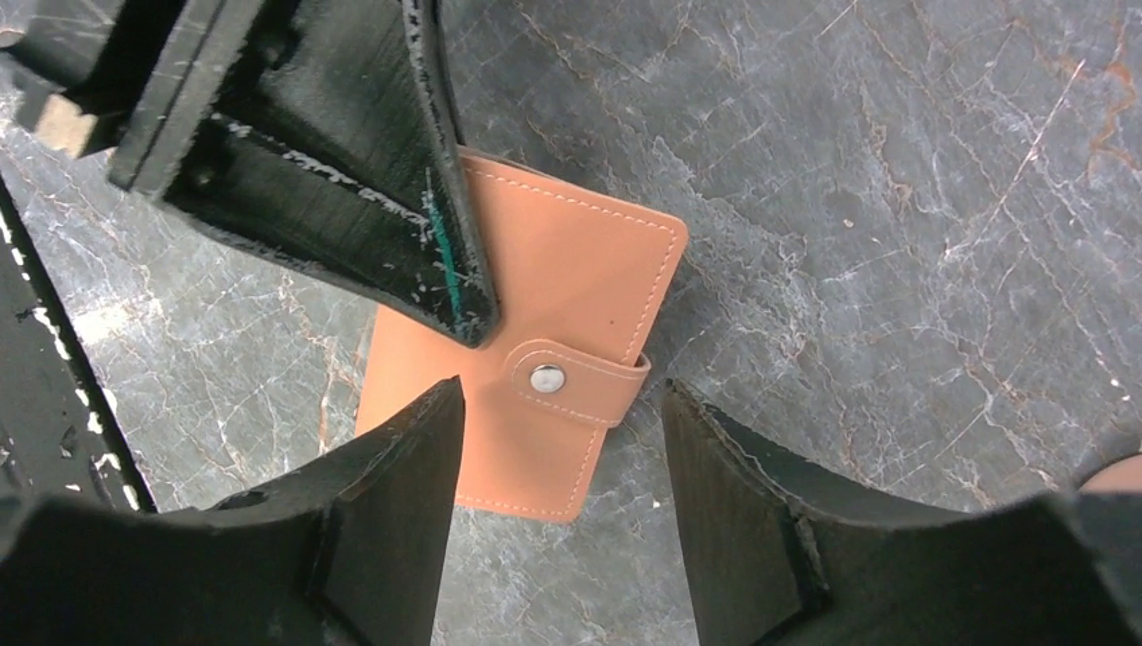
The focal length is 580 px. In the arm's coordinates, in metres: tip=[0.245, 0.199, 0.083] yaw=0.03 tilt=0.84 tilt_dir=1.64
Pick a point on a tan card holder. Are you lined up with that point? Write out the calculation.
Tan card holder: at (585, 249)
Spot straight below the gripper: (563, 384)
Error right in the image ≈ 0.006 m
Error up in the image ≈ 0.036 m
Image right, in the arm's axes = (cos(yaw), sin(yaw)) = (cos(0.03), sin(0.03)) = (1.000, 0.030)
Image up, in the arm's axes = (-sin(yaw), cos(yaw)) = (-0.030, 1.000)
Move = error right · image right + error up · image up = 0.006 · (1.000, 0.030) + 0.036 · (-0.030, 1.000) = (0.005, 0.036) m
Target = tip + move = (0.245, 0.199) + (0.005, 0.036) = (0.250, 0.235) m
Length of the move = √(0.005² + 0.036²) = 0.036 m
Lined up (within 0.02 m)? 0.036 ≥ 0.02, so no
